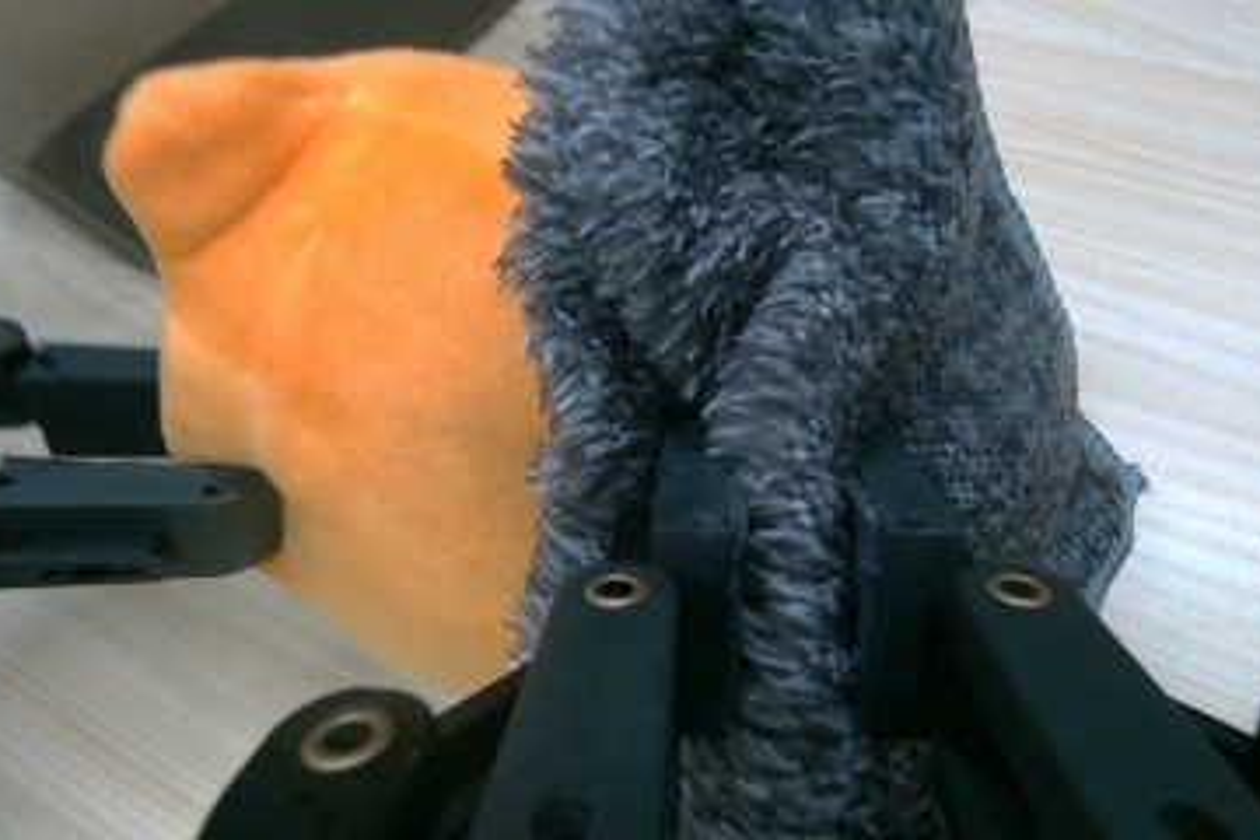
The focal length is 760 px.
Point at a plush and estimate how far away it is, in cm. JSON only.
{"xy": [351, 316], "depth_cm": 11.8}
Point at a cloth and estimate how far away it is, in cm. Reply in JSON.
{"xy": [789, 211], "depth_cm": 8.4}
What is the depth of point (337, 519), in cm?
12.7
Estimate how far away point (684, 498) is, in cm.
7.7
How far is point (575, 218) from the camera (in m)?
0.083
